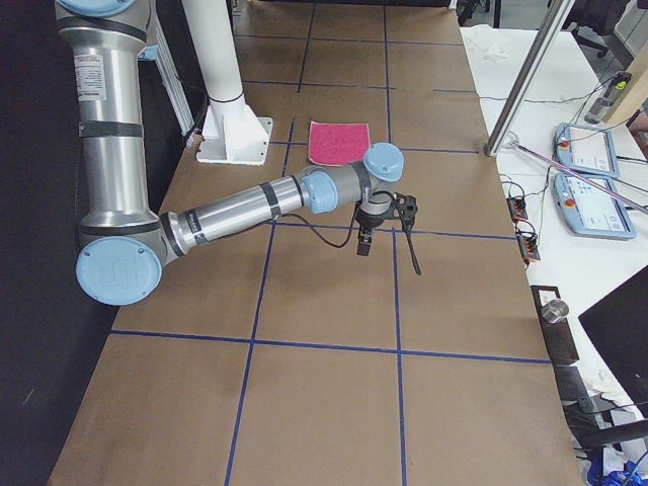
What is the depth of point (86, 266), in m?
0.56
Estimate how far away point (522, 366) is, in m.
0.98
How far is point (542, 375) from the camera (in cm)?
96.6
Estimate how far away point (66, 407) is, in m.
1.01
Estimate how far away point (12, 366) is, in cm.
82.1
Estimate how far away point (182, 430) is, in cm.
89.7
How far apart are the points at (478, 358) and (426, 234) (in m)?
0.41
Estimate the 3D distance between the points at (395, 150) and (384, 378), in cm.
59.0
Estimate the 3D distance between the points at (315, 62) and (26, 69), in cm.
129.3
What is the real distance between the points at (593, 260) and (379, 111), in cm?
97.5
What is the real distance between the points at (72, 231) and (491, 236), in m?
1.22
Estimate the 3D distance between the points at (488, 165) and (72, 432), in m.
1.51
